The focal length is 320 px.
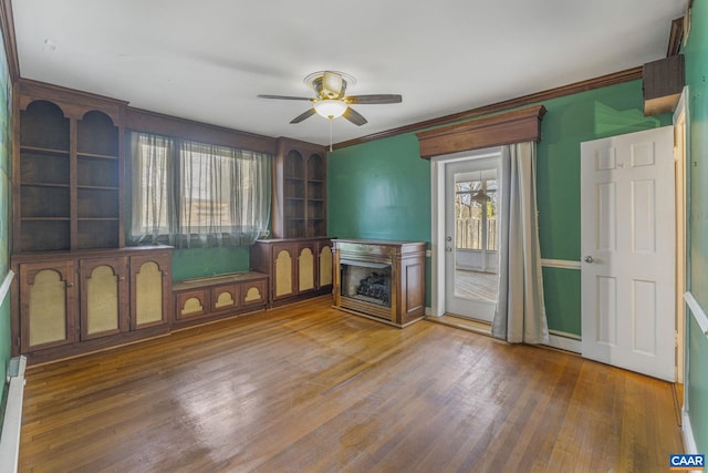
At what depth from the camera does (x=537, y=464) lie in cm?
171

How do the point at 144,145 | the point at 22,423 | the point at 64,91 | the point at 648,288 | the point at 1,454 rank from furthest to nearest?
the point at 144,145 → the point at 64,91 → the point at 648,288 → the point at 22,423 → the point at 1,454

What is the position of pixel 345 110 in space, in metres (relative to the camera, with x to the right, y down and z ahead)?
(-0.08, -1.19, 2.97)

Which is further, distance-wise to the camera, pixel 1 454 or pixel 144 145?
pixel 144 145

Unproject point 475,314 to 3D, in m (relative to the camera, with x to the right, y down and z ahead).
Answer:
(1.56, 1.00, 4.06)

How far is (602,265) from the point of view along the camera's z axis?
113 inches

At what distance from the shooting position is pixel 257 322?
411 cm

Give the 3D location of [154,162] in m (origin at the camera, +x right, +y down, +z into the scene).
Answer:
(-2.50, -0.93, 3.95)

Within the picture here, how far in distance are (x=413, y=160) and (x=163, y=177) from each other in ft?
10.9

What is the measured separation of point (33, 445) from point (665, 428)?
385 cm

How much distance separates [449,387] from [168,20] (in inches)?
131

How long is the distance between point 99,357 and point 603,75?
548cm

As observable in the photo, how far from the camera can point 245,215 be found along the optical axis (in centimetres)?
482

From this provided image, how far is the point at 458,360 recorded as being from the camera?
2.98m

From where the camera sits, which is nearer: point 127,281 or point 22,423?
point 22,423

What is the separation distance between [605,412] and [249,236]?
14.6ft

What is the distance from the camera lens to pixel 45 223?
3.37 metres

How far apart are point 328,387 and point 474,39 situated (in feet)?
9.44

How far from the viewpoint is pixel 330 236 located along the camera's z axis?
575 cm

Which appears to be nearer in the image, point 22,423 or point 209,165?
point 22,423

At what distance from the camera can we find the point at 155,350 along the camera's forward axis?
3.25 meters

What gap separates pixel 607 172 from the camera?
2814mm

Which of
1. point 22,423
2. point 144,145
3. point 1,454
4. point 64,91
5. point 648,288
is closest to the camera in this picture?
point 1,454
